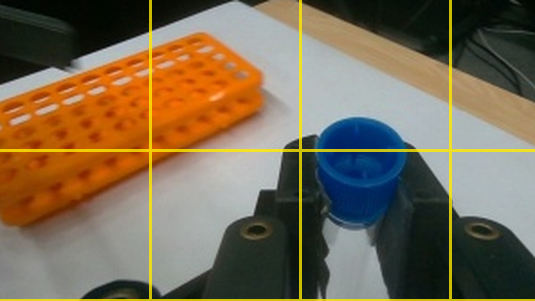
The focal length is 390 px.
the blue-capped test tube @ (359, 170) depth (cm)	9
